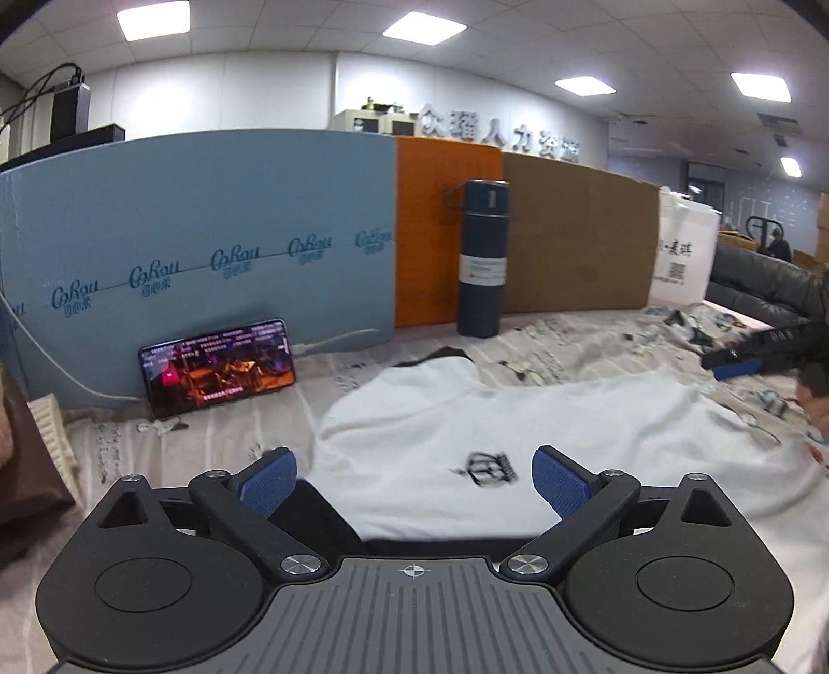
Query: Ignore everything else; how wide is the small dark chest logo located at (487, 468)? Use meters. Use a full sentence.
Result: A grasp on the small dark chest logo located at (487, 468) requires a jaw opening of about 0.036 m.
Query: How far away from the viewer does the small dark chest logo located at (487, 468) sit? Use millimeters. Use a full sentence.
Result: From where the picture was taken, the small dark chest logo located at (487, 468) is about 261 mm away.
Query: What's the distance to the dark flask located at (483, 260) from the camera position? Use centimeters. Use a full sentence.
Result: In this image, the depth of the dark flask located at (483, 260) is roughly 49.8 cm.
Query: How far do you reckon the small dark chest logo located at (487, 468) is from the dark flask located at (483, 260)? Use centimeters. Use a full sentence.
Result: In the real scene, the small dark chest logo located at (487, 468) and the dark flask located at (483, 260) are separated by 31.6 cm, point to point.
